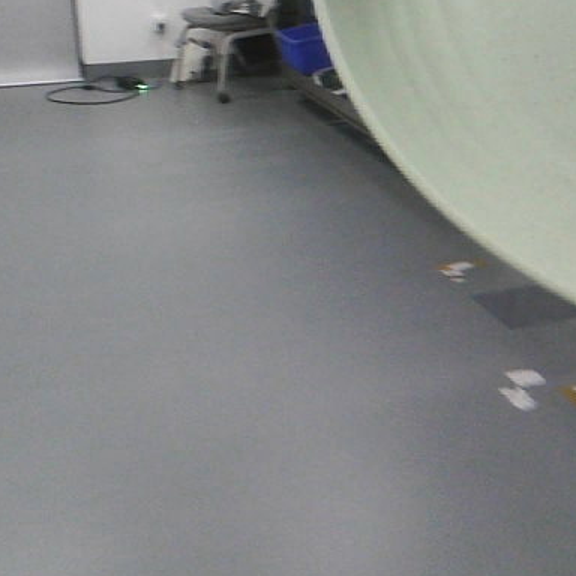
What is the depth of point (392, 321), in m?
1.85
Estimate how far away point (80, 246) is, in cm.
226.0
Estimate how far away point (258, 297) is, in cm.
200.4
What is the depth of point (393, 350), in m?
1.72
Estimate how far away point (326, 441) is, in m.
1.44
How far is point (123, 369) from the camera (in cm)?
167.9
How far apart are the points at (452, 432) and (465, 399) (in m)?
0.11
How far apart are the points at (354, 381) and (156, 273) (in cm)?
74.8
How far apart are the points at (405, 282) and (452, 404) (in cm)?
49.4
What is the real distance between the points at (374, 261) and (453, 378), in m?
0.60
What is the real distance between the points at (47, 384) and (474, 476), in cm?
93.1
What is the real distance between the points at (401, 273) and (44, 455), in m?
1.08
